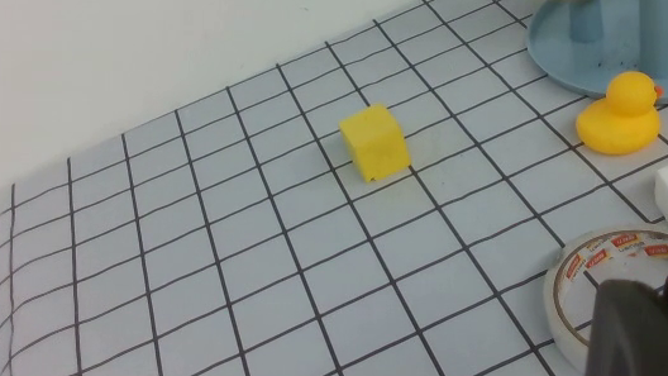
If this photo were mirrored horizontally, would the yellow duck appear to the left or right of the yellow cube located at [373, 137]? Left.
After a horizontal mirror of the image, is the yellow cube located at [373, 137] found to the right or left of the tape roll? Right.
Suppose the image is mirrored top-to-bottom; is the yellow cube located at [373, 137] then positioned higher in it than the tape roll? No.
